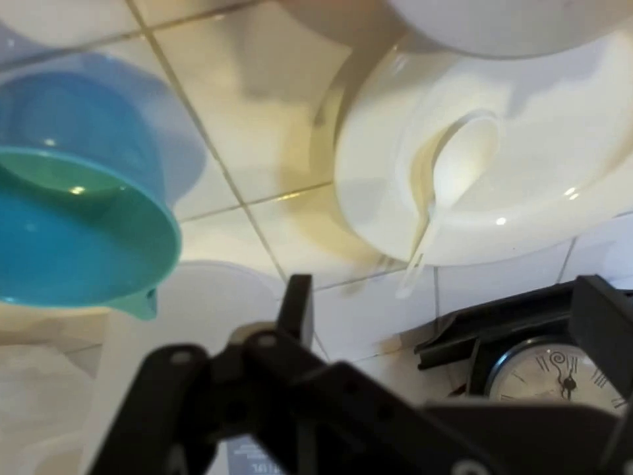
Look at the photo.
[INFO] distance from camera to the white spoon @ (462, 165): 26.7 cm
[INFO] farthest of pixel (120, 39) and pixel (312, 158): pixel (312, 158)
[INFO] farther from camera (pixel (339, 378) vs pixel (300, 47)): pixel (300, 47)
